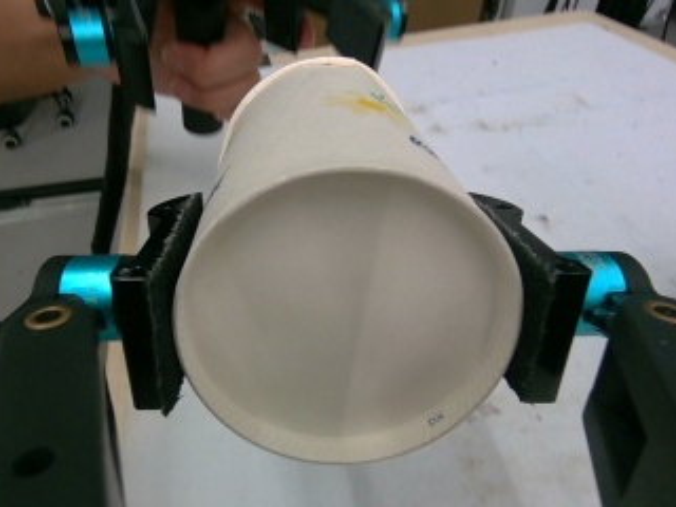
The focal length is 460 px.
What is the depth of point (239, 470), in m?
0.19
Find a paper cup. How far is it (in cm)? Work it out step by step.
Location: (347, 292)
Edges: (190, 381), (454, 180)
Apparent size = √((454 - 190)² + (381 - 180)²) = 332 px
Actual size ≈ 5.5 cm
Distance from the camera = focal length × actual size / apparent size = 460 × 5.5 / 332 = 7.6 cm
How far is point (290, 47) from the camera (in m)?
0.20
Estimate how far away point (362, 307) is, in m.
0.08
